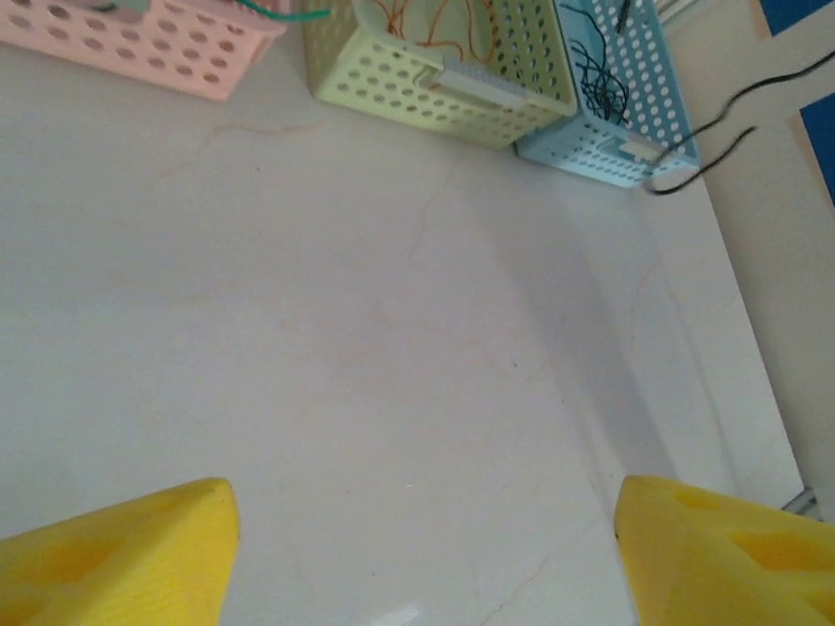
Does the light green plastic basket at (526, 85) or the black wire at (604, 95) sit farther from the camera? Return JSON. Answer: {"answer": "black wire"}
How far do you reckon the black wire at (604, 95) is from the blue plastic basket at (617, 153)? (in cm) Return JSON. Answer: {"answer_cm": 14.2}
